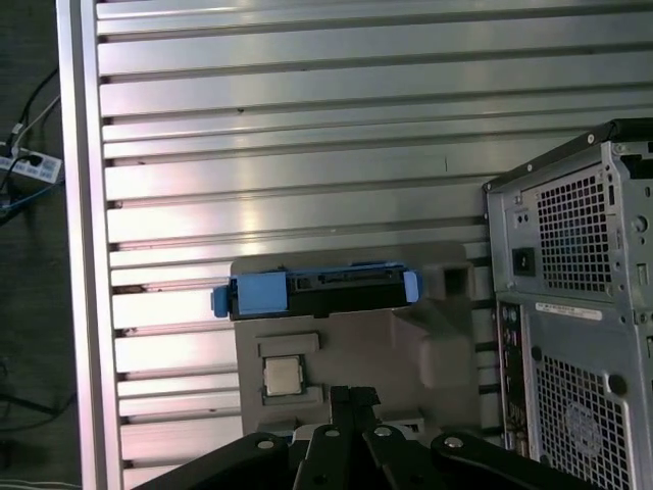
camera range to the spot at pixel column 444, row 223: 384 millimetres.
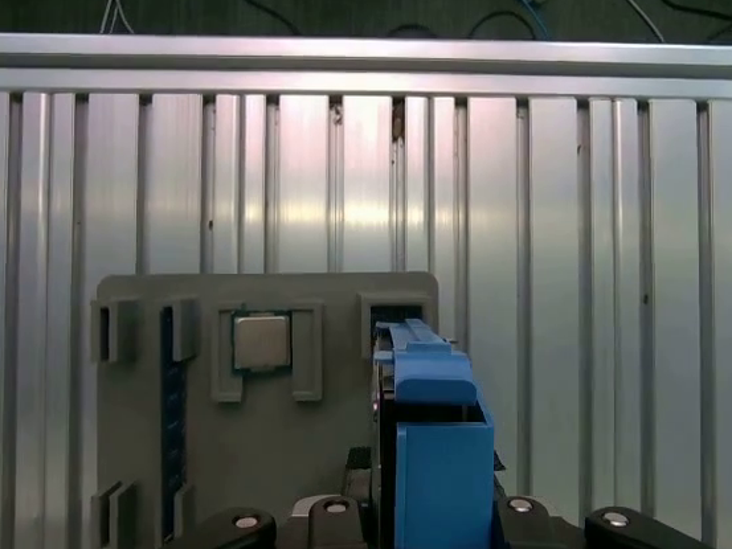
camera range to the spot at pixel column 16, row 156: 336 millimetres.
